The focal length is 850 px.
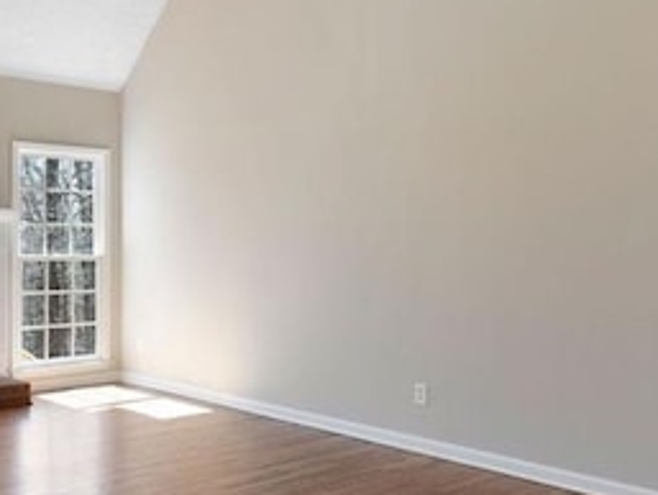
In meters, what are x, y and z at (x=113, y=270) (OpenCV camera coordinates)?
(-1.95, 0.21, 7.59)

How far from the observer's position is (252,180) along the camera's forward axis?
20.2 ft

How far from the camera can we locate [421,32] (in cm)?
497

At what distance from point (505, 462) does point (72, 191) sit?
4599 mm

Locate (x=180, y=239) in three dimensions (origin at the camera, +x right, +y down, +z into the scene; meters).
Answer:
(-1.22, -0.07, 6.88)

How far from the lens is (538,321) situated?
449 centimetres

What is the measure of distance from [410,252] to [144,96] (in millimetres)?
3295

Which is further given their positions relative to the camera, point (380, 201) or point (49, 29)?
point (49, 29)

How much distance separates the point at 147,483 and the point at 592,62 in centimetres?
312

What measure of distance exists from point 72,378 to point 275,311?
2.34 metres

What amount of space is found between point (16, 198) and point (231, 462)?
11.1 ft

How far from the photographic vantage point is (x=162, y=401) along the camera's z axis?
667 centimetres

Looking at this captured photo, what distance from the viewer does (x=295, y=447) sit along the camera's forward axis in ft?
17.1

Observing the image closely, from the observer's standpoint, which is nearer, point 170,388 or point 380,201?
point 380,201

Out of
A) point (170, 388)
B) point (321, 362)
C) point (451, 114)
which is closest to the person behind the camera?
point (451, 114)

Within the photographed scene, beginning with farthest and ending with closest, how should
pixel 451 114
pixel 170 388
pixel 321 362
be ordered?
pixel 170 388
pixel 321 362
pixel 451 114

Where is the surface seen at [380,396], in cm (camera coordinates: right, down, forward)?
(31, 93, 533)

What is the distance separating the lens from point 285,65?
5.87 metres

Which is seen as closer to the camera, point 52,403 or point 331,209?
point 331,209

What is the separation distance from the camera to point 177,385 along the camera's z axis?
22.8ft

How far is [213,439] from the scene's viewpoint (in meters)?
5.40

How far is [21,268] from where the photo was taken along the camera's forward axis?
7.08 meters

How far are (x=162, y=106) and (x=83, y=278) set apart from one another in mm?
1725
